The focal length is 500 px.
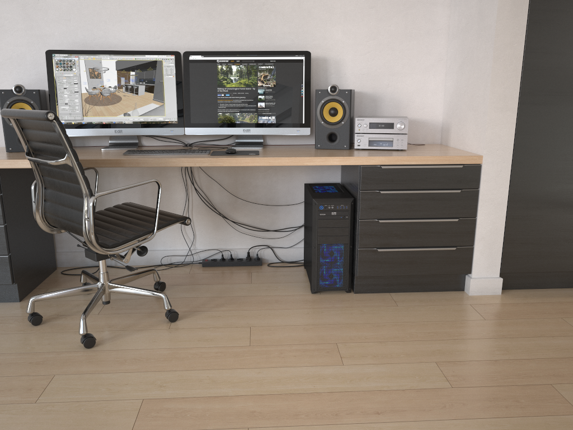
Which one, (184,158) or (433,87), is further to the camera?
(433,87)

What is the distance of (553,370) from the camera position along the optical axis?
194 cm

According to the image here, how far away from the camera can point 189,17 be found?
2820 mm

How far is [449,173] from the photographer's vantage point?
2.52m

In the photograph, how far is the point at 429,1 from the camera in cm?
288

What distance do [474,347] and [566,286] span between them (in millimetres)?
1000

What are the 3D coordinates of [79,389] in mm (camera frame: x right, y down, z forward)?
(-759, 642, 1821)

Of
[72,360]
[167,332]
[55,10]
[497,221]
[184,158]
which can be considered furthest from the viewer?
[55,10]

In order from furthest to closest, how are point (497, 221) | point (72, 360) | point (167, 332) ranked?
1. point (497, 221)
2. point (167, 332)
3. point (72, 360)

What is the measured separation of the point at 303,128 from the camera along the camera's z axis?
9.23ft

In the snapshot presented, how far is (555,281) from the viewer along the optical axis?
9.02 feet

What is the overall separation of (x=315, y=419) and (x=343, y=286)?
107 centimetres

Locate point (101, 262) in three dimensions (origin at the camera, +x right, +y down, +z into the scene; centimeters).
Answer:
(-88, 23, 236)

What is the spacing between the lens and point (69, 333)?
2250mm

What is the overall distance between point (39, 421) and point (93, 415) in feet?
0.56

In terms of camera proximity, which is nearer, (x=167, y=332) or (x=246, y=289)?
(x=167, y=332)

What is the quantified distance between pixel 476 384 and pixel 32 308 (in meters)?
1.95

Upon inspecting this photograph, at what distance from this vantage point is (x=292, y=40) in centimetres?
288

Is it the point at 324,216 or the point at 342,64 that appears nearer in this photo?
the point at 324,216

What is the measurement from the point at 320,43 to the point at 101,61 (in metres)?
1.24

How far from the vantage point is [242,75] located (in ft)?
9.13

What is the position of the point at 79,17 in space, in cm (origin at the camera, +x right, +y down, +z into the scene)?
(-116, -111, 279)

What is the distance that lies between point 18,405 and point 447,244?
6.74 feet
